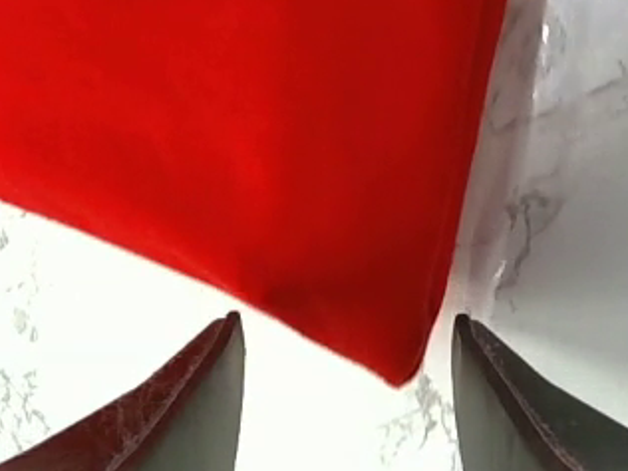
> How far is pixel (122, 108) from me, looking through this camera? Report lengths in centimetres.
16.7
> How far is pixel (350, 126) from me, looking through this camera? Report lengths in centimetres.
14.1
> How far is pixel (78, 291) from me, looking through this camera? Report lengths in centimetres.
23.5
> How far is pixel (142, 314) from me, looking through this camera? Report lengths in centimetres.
22.1
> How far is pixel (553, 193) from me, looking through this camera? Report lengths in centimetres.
13.8
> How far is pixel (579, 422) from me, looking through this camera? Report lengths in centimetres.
9.2
